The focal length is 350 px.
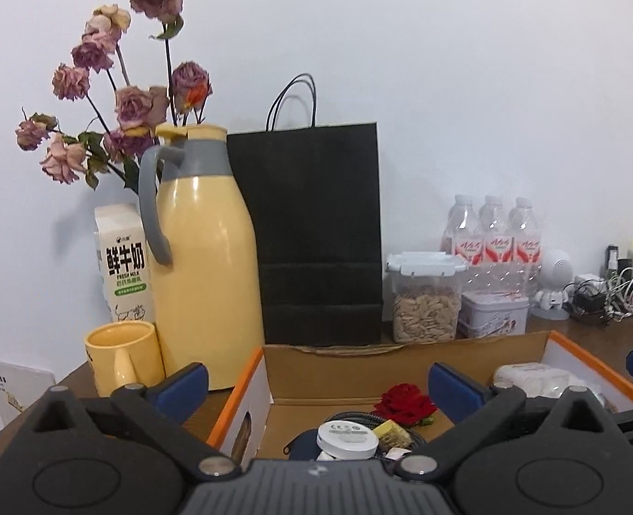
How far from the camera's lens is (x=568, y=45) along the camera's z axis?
0.508 metres

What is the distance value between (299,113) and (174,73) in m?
0.243

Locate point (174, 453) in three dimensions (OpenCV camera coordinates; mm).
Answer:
(-30, 41, 60)

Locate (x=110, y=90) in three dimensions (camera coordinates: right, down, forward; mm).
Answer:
(-429, -358, 570)

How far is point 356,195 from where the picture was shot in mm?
477

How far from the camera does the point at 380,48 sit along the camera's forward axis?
545mm

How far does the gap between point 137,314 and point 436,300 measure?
0.440m

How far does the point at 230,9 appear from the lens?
539 mm

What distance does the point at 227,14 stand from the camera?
0.541 meters

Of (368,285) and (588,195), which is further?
(588,195)

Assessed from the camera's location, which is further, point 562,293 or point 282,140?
point 562,293

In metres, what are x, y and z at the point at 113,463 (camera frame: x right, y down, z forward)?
(-0.040, 0.040, 0.050)

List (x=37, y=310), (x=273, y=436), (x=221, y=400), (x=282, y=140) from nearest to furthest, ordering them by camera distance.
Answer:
(x=273, y=436), (x=221, y=400), (x=282, y=140), (x=37, y=310)

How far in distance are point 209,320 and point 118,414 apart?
29.9 cm

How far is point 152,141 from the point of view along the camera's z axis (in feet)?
1.357

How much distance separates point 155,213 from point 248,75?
38.2cm

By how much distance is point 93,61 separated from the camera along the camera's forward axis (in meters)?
0.330

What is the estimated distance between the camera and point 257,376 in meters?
0.302

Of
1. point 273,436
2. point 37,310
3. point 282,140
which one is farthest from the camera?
point 37,310

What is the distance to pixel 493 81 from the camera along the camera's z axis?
54.3cm

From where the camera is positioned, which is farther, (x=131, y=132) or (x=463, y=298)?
(x=463, y=298)

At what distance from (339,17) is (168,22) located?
0.351 meters

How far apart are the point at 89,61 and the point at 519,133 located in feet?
2.369
